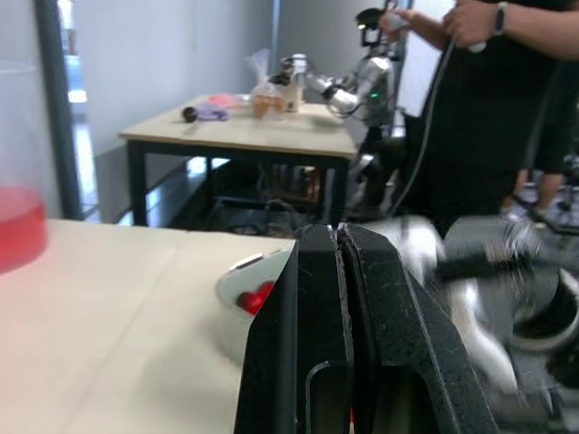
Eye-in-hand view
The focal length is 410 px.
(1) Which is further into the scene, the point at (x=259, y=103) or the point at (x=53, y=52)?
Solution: the point at (x=259, y=103)
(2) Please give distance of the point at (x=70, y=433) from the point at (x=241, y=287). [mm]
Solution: 203 millimeters
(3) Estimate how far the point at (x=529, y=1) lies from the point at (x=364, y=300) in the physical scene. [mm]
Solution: 1098 millimeters
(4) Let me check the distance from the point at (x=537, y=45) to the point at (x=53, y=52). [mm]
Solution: 1126 millimeters
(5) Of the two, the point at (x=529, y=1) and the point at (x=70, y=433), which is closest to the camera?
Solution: the point at (x=70, y=433)
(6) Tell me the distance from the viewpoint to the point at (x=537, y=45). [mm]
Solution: 829 millimeters
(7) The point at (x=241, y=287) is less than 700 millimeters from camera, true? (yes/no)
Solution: yes
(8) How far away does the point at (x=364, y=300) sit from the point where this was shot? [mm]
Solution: 66 millimeters
